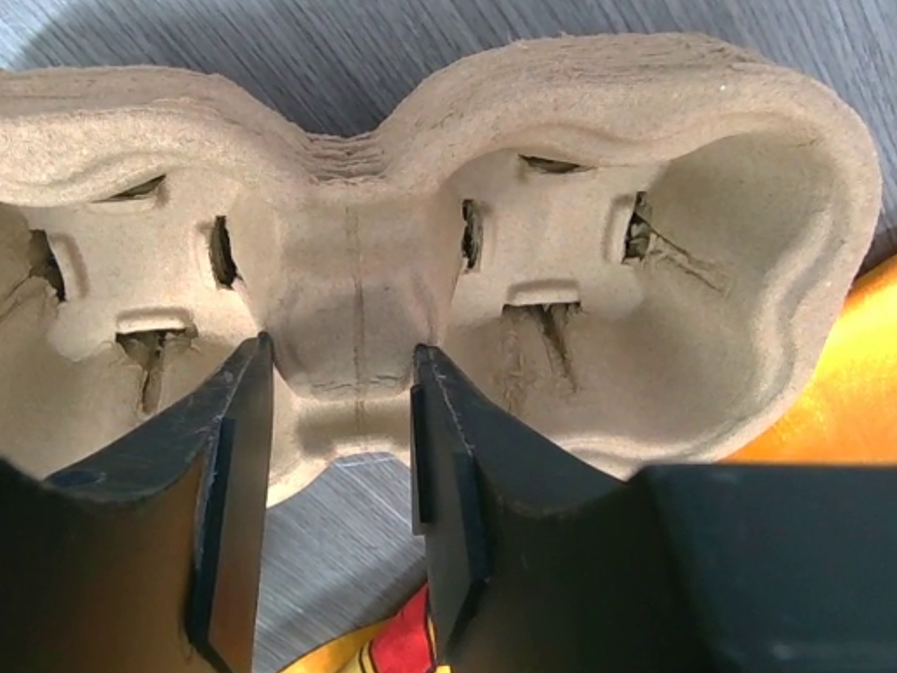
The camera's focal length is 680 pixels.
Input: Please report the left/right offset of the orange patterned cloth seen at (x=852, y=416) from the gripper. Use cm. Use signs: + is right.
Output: 17.0
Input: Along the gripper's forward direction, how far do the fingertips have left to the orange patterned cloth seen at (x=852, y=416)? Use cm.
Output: 2.9
